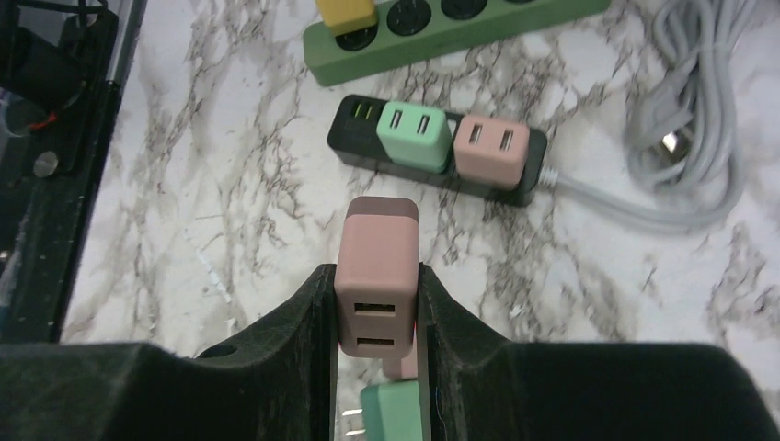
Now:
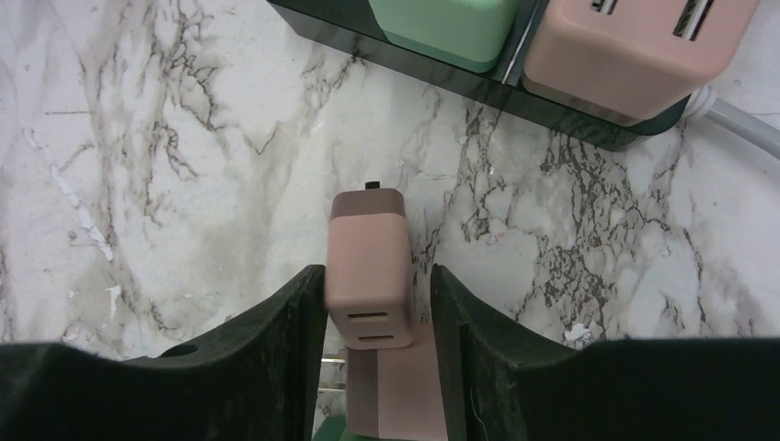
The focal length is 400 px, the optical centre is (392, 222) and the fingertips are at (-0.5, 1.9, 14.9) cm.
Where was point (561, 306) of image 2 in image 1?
[504, 296]
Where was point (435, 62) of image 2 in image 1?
[418, 170]
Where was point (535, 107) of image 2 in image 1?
[474, 188]
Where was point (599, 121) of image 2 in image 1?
[503, 191]
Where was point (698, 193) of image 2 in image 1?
[567, 224]
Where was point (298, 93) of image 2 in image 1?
[345, 194]
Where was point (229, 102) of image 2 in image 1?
[306, 202]
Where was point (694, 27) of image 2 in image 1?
[508, 145]
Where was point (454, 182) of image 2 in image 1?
[436, 233]
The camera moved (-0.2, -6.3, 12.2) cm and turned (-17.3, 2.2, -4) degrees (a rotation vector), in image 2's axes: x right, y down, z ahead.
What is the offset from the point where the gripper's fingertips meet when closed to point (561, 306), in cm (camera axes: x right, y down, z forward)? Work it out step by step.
In image 1: (504, 296)
Lens distortion: small
With the camera's turn undone = (504, 296) rotated by (17.3, -2.2, 4) degrees = (485, 181)
Parallax in y = 181 - 306 = -125 px
Pixels from centre = 181 - 222 = -41 px
Depth = (focal length · move down - pixels from centre · move ahead) / parallax = (400 · (-6.3) - (-41) · 12.2) / (-125) = (-2520 - (-500.2)) / (-125) = -2019.8 / (-125) = 16.2 cm
Right of the camera = (x - centre x) · depth / focal length = (561 - 392) · 16.2 / 400 = 6.8 cm
Down from the camera = (y - centre y) · depth / focal length = (306 - 222) · 16.2 / 400 = 3.4 cm
Offset = (right, down, depth) - fingertips = (6.8, 3.4, 16.2) - (-0.5, 1.9, 14.9) = (7.3, 1.5, 1.3) cm
Between the fingers? no
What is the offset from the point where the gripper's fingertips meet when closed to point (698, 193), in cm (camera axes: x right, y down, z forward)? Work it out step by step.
In image 1: (567, 224)
Lens distortion: small
With the camera's turn undone = (567, 224) rotated by (17.3, -2.2, 4) degrees = (559, 113)
Parallax in x = 559 - 698 = -139 px
Pixels from centre = 559 - 392 = 167 px
Depth = (focal length · move right - pixels from centre · move ahead) / parallax = (400 · (-0.2) - 167 · 12.2) / (-139) = (-80 - 2037.4) / (-139) = -2117.4 / (-139) = 15.2 cm
Right of the camera ≈ 11.8 cm
Down from the camera ≈ -1.1 cm
Offset = (right, down, depth) - fingertips = (11.8, -1.1, 15.2) - (-0.5, 1.9, 14.9) = (12.3, -3.0, 0.3) cm
Between the fingers? no
